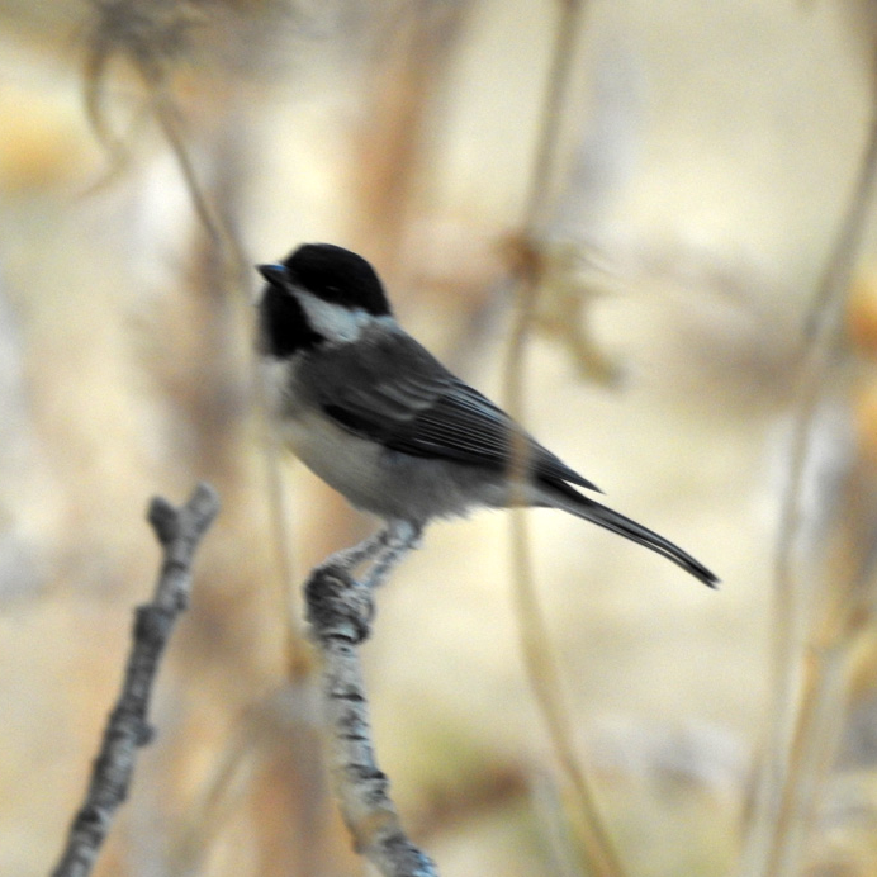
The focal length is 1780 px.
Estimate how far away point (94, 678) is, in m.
0.509
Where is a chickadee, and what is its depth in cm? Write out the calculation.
Location: (402, 411)
Opposite edges: (257, 308), (714, 582)
Size in pixels = √((714 - 257)² + (582 - 308)²) = 533 px
Physical size ≈ 11.8 cm
Depth = focal length × physical size / size in pixels = 1780 × 11.8 / 533 = 39.4 cm
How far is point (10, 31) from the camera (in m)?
0.514
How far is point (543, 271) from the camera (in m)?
0.373
